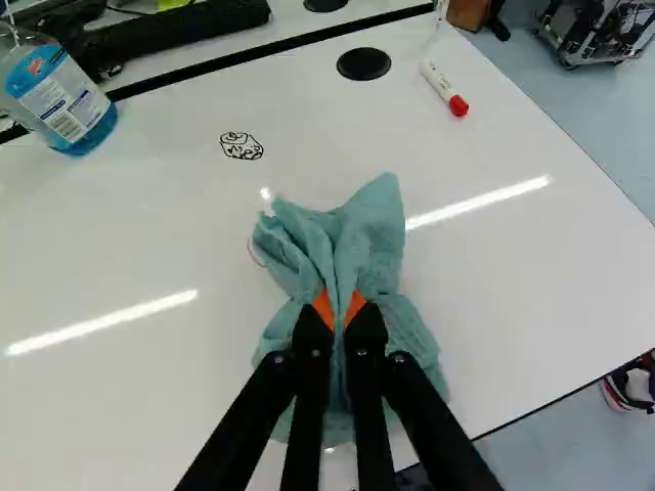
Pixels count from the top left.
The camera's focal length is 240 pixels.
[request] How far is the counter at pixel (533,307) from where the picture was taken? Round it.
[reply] About 23 centimetres from the camera.
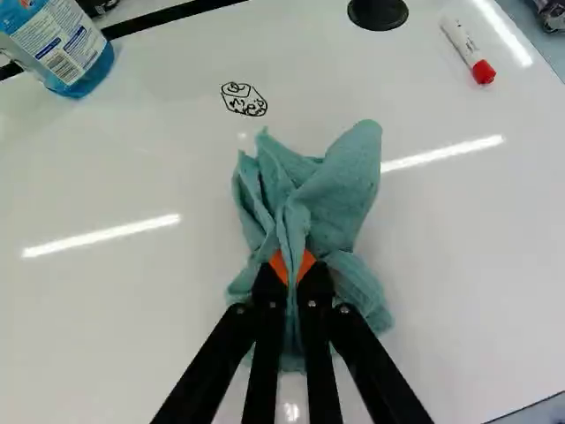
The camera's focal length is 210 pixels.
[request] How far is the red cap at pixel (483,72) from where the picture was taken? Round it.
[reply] About 25 centimetres from the camera.
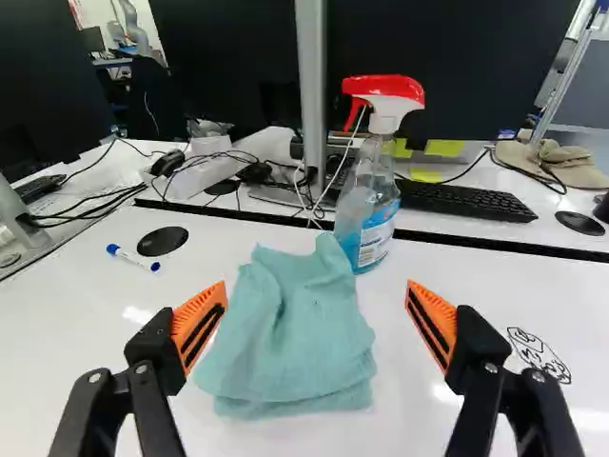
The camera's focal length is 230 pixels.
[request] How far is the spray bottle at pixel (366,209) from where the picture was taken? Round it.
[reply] About 30 centimetres from the camera.
